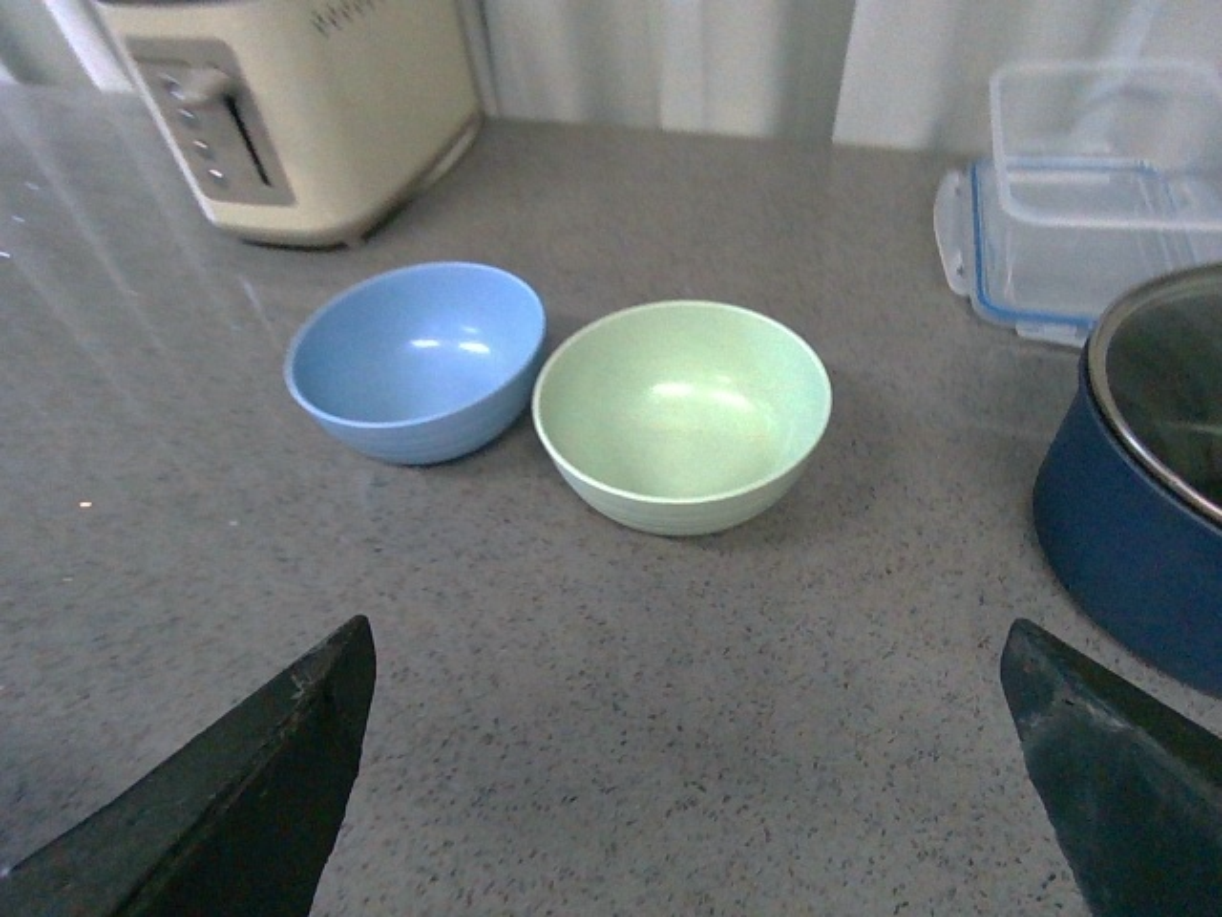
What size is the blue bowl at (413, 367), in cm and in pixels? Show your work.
Real size ≈ 12.9 cm
Opposite edges: (285, 362), (539, 362)
Size in pixels = 539 − 285 = 254 px
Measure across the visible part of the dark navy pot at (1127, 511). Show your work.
Real size ≈ 13.7 cm
Opposite edges: (1127, 295), (1127, 646)
Size in pixels = 646 − 295 = 351 px
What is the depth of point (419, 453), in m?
0.364
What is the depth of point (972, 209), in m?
0.505
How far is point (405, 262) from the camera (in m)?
0.549
